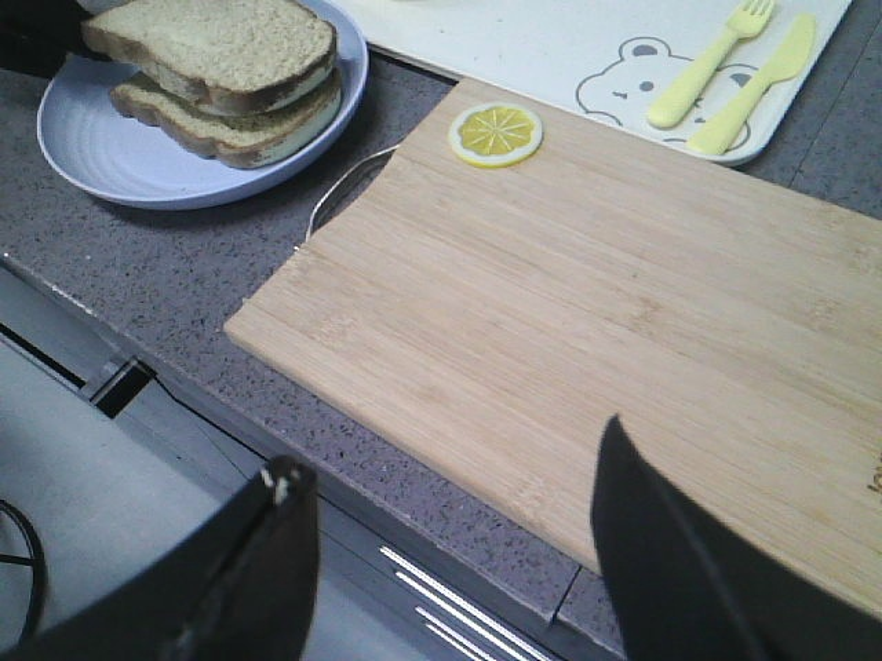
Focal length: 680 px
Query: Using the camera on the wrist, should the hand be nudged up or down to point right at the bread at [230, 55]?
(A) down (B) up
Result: (B)
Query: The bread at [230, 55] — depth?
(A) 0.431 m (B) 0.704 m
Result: (A)
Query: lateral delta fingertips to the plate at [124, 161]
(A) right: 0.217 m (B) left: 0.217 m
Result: (B)
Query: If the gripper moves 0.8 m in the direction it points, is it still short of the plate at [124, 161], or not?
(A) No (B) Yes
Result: (A)
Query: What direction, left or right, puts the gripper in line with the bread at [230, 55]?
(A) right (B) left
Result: (B)
